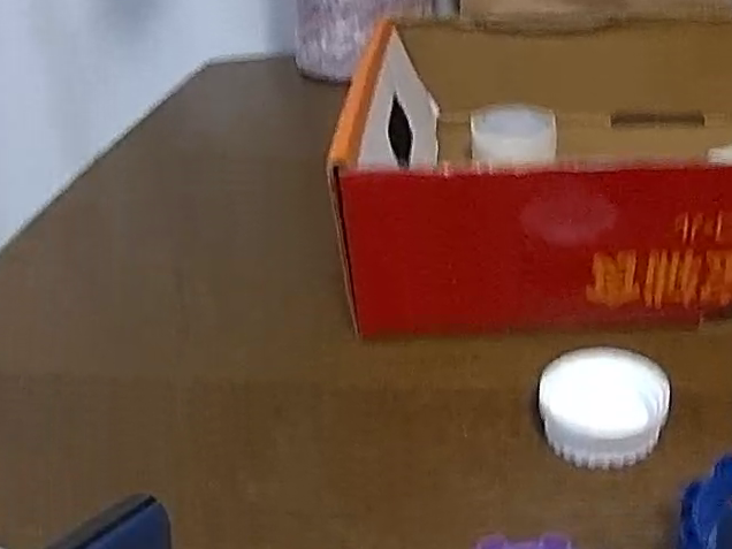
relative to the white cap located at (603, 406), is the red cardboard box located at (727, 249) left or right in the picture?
Right.
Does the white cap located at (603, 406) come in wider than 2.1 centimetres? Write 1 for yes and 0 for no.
1
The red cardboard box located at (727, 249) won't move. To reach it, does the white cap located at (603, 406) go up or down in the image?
Up.
